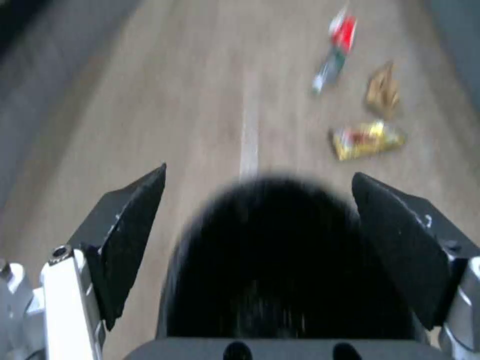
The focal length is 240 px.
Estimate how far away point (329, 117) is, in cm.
74.0
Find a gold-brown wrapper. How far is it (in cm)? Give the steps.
Location: (365, 139)
Endpoints: (365, 123), (372, 154)
Size in pixels = sqrt((372 - 365)^2 + (154 - 123)^2) = 32 px
Physical size ≈ 8.8 cm
Distance from the camera = focal length * physical size / size in pixels = 240 * 8.8 / 32 = 66.0 cm
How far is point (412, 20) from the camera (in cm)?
102.7
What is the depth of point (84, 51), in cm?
78.1
